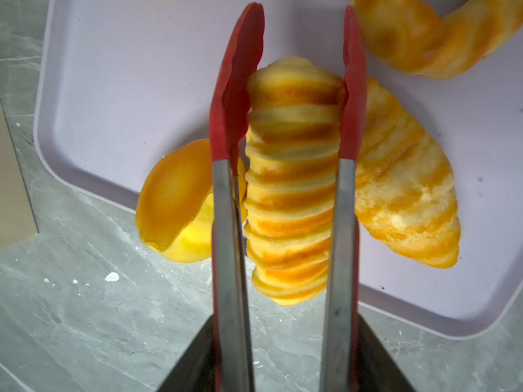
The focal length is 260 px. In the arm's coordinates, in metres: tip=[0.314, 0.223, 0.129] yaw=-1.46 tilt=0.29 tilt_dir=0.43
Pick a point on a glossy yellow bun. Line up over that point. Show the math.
Glossy yellow bun: pixel (173, 200)
Going straight down, the gripper lands at: (288, 264)
Offset right in the image: about -0.068 m
Offset up in the image: about 0.027 m
Image right, in the arm's axes = (cos(yaw), sin(yaw)) = (cos(-1.46), sin(-1.46)) = (0.111, -0.994)
Image up, in the arm's axes = (-sin(yaw), cos(yaw)) = (0.994, 0.111)
Move = offset right * image right + offset up * image up = -0.068 * (0.111, -0.994) + 0.027 * (0.994, 0.111) = (0.019, 0.071) m
New position = tip + move = (0.314, 0.223) + (0.019, 0.071) = (0.333, 0.294) m
Distance to move = sqrt(0.019^2 + 0.071^2) = 0.073 m
Lined up before the move (within 0.02 m)? 0.073 >= 0.02, so no
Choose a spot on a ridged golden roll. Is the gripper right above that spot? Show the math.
Ridged golden roll: pixel (291, 180)
Going straight down, the gripper lands at: (288, 264)
Offset right in the image: about 0.002 m
Offset up in the image: about 0.042 m
Image right, in the arm's axes = (cos(yaw), sin(yaw)) = (cos(-1.46), sin(-1.46)) = (0.111, -0.994)
Image up, in the arm's axes = (-sin(yaw), cos(yaw)) = (0.994, 0.111)
Move = offset right * image right + offset up * image up = 0.002 * (0.111, -0.994) + 0.042 * (0.994, 0.111) = (0.042, 0.003) m
New position = tip + move = (0.314, 0.223) + (0.042, 0.003) = (0.356, 0.226) m
Distance to move = sqrt(0.042^2 + 0.003^2) = 0.042 m
Lined up (within 0.02 m)? 0.042 >= 0.02, so no
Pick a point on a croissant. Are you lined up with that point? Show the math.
Croissant: pixel (409, 196)
Going straight down, the gripper lands at: (288, 264)
Offset right in the image: about 0.067 m
Offset up in the image: about 0.030 m
Image right, in the arm's axes = (cos(yaw), sin(yaw)) = (cos(-1.46), sin(-1.46)) = (0.111, -0.994)
Image up, in the arm's axes = (-sin(yaw), cos(yaw)) = (0.994, 0.111)
Move = offset right * image right + offset up * image up = 0.067 * (0.111, -0.994) + 0.030 * (0.994, 0.111) = (0.037, -0.063) m
New position = tip + move = (0.314, 0.223) + (0.037, -0.063) = (0.351, 0.160) m
Distance to move = sqrt(0.037^2 + (-0.063)^2) = 0.073 m
Lined up (within 0.02 m)? 0.073 >= 0.02, so no
